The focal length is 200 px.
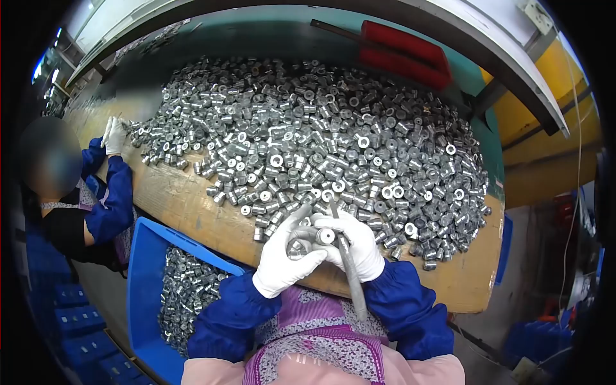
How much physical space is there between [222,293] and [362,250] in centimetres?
24.0

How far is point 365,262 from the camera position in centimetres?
26.9

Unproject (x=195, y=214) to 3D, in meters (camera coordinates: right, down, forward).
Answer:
(-0.257, 0.036, 0.387)

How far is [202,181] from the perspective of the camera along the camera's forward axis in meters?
0.405

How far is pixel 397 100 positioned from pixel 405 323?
47.6cm

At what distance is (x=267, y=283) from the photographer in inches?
10.30

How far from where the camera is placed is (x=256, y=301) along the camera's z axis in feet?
0.878

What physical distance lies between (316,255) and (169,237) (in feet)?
1.166

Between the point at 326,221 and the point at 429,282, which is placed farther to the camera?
the point at 429,282

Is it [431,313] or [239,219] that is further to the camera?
[239,219]

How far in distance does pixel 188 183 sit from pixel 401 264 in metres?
0.489

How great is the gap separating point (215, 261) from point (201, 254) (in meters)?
0.037

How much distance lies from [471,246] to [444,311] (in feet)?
0.644

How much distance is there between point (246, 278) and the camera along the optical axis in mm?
301

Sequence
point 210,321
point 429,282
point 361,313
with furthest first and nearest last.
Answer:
point 429,282, point 210,321, point 361,313

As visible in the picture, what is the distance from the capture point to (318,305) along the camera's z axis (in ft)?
1.304

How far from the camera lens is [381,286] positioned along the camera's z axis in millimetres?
286

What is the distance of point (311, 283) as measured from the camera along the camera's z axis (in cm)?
36.3

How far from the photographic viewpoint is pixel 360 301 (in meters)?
0.242

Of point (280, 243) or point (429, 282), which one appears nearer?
point (280, 243)

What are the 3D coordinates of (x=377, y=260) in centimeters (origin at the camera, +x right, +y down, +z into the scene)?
(10.5, 9.7, 28.6)

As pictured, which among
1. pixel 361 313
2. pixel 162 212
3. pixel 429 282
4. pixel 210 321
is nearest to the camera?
pixel 361 313

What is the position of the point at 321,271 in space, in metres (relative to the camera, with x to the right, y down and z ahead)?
(0.020, 0.140, 0.359)
